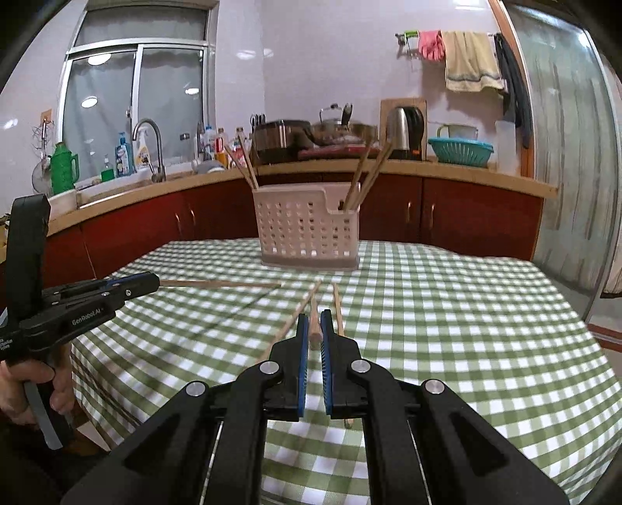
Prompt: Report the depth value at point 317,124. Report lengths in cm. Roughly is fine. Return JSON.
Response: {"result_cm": 92}

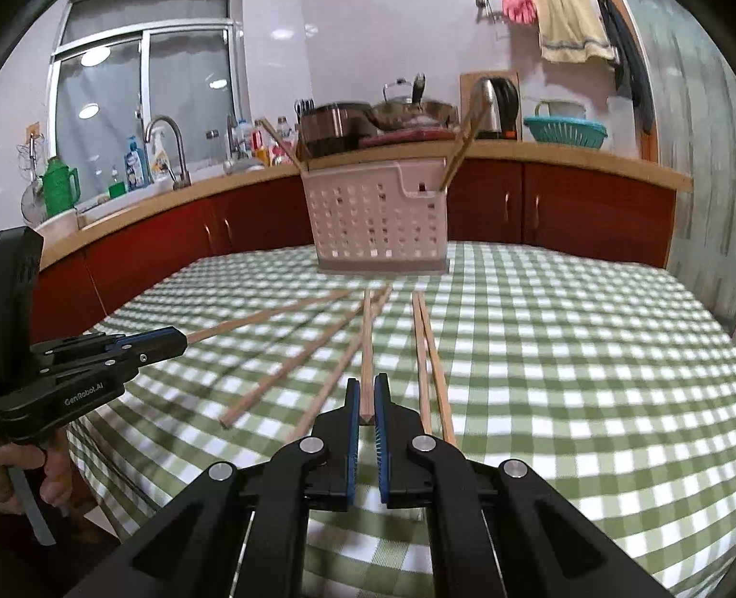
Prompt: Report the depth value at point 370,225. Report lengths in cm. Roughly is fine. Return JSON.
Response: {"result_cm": 36}

